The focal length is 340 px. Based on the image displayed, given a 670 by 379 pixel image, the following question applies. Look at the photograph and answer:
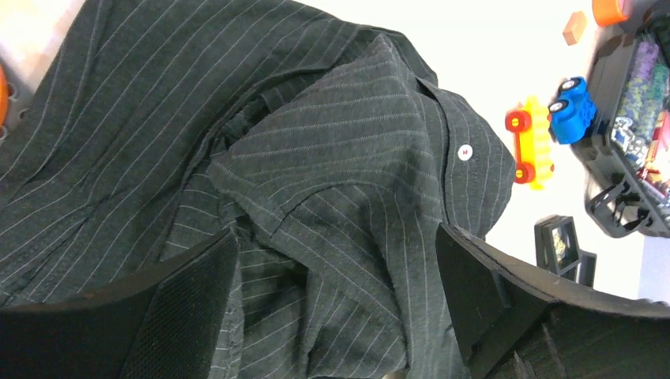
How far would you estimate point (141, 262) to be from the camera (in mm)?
220

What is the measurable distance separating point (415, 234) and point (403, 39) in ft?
0.612

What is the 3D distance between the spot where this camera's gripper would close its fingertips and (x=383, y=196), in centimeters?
7.8

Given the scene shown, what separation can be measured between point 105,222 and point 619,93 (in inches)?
25.02

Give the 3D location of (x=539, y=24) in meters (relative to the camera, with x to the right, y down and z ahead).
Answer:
(0.273, -0.227, 0.464)

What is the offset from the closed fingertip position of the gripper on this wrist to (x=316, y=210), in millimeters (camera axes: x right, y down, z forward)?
(-15, -6, 70)

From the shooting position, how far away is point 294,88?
0.852 ft

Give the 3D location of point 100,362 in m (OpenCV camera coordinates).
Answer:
(-0.045, 0.032, 0.063)

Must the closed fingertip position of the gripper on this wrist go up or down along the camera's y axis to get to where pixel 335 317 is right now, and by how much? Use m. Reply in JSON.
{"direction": "down", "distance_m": 0.070}

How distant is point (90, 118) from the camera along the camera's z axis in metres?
0.201

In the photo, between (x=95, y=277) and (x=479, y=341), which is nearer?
(x=479, y=341)

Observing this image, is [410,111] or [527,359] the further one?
[410,111]

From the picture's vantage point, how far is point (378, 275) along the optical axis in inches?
8.94

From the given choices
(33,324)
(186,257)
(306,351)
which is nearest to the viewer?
(33,324)

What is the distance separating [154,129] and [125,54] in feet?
0.154

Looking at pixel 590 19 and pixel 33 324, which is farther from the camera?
pixel 590 19

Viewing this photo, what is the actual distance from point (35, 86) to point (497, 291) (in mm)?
255

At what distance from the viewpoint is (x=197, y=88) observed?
0.232 m

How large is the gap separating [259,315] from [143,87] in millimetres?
171

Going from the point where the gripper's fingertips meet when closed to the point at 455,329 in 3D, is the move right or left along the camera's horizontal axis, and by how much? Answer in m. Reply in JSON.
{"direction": "right", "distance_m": 0.043}

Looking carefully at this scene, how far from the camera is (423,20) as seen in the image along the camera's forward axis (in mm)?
351

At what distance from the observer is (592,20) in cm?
54.5

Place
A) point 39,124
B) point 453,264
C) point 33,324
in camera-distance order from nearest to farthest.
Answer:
point 33,324 < point 453,264 < point 39,124

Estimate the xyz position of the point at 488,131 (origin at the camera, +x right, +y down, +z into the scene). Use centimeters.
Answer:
(11.3, -4.4, 25.8)

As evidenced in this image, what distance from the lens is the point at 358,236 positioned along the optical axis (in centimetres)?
22.6

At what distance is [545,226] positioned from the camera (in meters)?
0.465

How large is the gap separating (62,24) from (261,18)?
12.4cm
